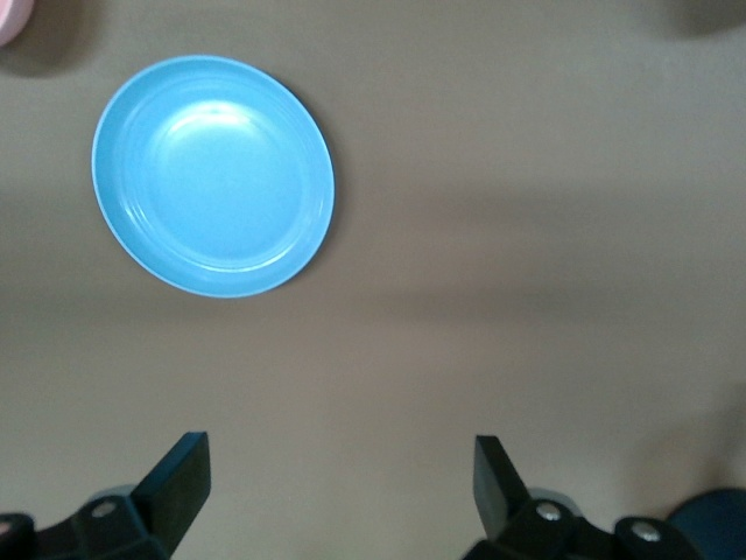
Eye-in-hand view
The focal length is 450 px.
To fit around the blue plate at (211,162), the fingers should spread 0.199 m.
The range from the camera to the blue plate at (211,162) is 0.385 m.
